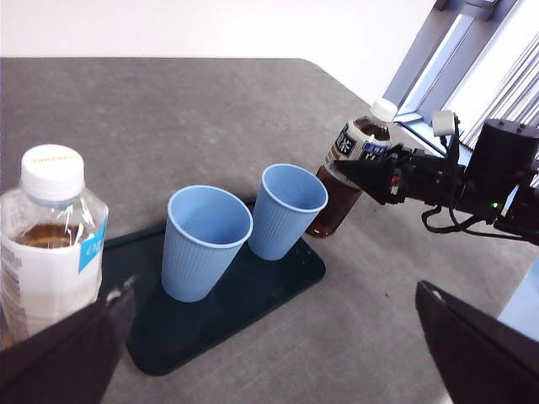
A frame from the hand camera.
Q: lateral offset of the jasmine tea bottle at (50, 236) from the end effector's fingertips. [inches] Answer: left by 5.1in
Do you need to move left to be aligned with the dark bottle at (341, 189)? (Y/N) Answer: N
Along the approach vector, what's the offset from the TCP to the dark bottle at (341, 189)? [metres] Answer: 0.380m
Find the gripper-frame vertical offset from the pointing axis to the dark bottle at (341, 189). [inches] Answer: down by 3.6in
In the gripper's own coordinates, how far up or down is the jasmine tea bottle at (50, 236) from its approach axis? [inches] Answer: down by 1.0in
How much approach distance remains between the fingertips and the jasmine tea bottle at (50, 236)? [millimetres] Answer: 95mm
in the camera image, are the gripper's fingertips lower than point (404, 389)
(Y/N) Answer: N
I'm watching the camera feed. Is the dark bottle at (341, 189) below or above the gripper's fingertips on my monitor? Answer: above
